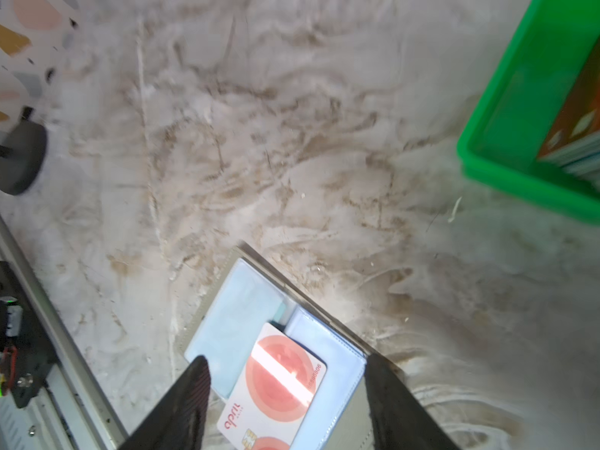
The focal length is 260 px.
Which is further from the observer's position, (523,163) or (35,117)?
(35,117)

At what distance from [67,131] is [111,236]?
206 mm

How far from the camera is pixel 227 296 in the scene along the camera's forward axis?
21.4 centimetres

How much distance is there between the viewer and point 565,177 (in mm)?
162

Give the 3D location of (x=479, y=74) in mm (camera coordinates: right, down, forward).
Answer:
(128, -101, 189)

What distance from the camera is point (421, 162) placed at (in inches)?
7.55

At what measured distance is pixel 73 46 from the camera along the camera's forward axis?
0.406 m

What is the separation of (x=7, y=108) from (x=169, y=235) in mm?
476

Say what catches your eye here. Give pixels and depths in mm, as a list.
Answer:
- red-and-white card (280, 384): 186 mm

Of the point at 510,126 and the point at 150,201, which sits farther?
the point at 150,201

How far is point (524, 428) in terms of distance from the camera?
14.8 cm

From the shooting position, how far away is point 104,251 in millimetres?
291

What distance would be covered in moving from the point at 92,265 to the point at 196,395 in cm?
30.5

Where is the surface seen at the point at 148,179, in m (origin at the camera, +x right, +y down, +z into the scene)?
(-0.175, -0.049, 0.286)

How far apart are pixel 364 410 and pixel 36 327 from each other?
15.10 inches

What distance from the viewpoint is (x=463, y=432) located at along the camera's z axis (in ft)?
0.513

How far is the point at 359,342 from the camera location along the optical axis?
0.596 feet

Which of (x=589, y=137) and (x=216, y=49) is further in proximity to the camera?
(x=216, y=49)
